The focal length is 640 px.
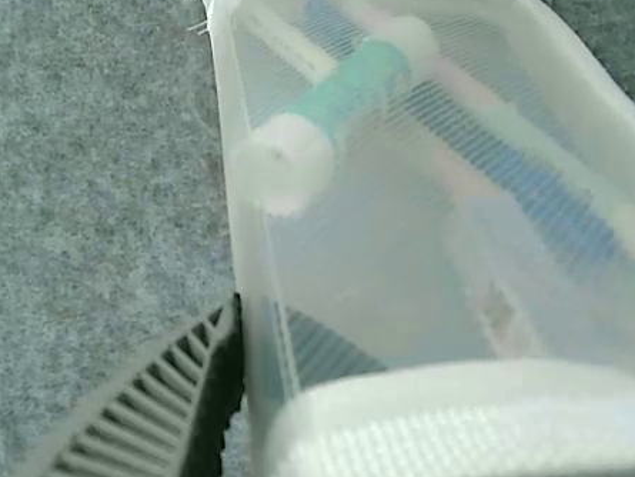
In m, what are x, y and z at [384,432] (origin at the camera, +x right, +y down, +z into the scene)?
(0.008, 0.022, 0.073)

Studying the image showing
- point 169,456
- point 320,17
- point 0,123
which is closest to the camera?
point 169,456

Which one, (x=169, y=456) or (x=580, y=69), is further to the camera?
(x=580, y=69)

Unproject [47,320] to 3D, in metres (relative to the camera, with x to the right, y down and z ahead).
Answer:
(-0.108, 0.033, 0.259)

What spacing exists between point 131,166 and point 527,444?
0.217 metres

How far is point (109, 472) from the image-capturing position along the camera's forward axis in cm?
6.8

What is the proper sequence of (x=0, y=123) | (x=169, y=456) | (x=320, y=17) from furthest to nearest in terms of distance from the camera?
(x=0, y=123)
(x=320, y=17)
(x=169, y=456)

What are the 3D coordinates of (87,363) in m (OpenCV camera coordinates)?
(-0.093, 0.051, 0.261)

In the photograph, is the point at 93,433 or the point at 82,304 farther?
the point at 82,304

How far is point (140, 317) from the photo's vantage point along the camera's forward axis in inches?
10.31

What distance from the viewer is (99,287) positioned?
0.260m

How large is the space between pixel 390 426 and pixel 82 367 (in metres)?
0.217

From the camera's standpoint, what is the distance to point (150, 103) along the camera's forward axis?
0.260m

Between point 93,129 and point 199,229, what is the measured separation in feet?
0.188

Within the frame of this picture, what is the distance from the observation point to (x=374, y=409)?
7.6cm

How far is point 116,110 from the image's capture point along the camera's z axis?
25.8 centimetres

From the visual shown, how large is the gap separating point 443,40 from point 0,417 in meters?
0.222

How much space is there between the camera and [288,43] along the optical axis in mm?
198

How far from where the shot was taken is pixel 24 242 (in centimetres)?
25.7

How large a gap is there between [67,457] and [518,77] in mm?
189

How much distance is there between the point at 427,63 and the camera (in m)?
0.208

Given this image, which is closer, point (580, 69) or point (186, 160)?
point (580, 69)

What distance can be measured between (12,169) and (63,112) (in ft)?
0.099
